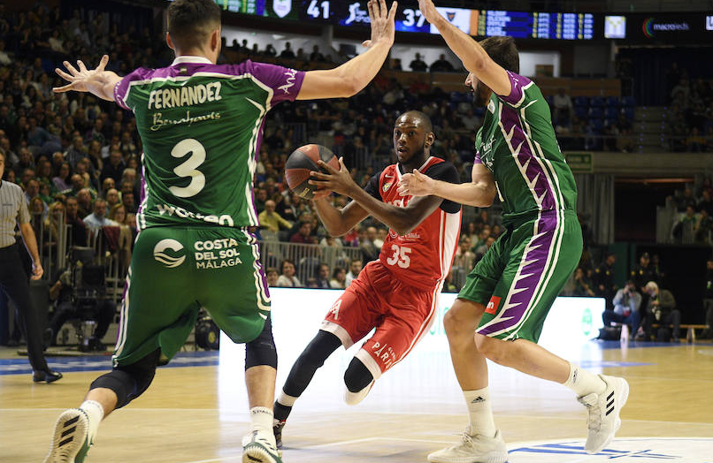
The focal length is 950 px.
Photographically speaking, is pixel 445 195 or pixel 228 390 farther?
pixel 228 390

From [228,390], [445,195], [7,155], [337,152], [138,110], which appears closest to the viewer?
[138,110]

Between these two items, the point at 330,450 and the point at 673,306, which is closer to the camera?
the point at 330,450

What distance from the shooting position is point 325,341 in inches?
209

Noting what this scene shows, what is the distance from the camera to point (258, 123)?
12.4 feet

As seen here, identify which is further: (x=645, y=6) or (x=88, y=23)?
(x=645, y=6)

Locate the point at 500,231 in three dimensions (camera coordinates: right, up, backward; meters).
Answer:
(3.13, -0.01, -20.75)

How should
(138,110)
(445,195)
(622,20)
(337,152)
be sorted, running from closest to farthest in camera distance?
1. (138,110)
2. (445,195)
3. (337,152)
4. (622,20)

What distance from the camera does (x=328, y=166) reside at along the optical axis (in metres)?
4.65

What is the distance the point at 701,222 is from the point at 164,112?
23.3 m

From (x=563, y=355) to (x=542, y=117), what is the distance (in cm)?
1005

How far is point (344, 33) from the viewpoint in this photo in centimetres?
3160

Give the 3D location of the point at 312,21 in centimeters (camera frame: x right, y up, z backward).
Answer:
(-131, 629, -2850)

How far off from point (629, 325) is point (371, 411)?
14610 millimetres

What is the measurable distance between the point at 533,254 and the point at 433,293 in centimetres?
106

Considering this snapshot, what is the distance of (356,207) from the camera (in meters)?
5.44

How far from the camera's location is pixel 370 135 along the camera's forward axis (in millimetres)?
26081

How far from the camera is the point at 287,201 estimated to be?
18474 mm

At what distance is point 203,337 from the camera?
13425mm

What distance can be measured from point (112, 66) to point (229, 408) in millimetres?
15636

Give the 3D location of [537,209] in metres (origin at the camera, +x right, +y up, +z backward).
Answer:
(0.92, 0.11, -4.85)

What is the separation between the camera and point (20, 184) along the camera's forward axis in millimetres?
13759

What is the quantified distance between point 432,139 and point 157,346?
8.48 feet
